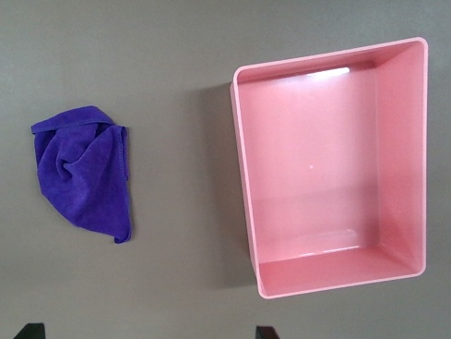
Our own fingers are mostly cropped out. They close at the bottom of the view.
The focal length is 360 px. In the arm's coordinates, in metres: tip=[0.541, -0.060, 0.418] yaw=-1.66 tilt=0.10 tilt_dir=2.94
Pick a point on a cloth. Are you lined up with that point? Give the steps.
Cloth: pixel (81, 160)
Where the gripper would land: (170, 183)
Offset right in the picture ≈ -0.127 m
Offset up in the picture ≈ 0.045 m
Picture right, in the arm's axes = (cos(yaw), sin(yaw)) = (cos(-1.66), sin(-1.66)) = (-0.089, -0.996)
Picture up, in the arm's axes = (-sin(yaw), cos(yaw)) = (0.996, -0.089)
Move = offset right * picture right + offset up * picture up = -0.127 * (-0.089, -0.996) + 0.045 * (0.996, -0.089) = (0.056, 0.122) m
Target = tip + move = (0.541, -0.060) + (0.056, 0.122) = (0.597, 0.062) m
Distance to move = sqrt(0.056^2 + 0.122^2) = 0.134 m
Lined up (within 0.02 m)? 0.134 >= 0.02, so no
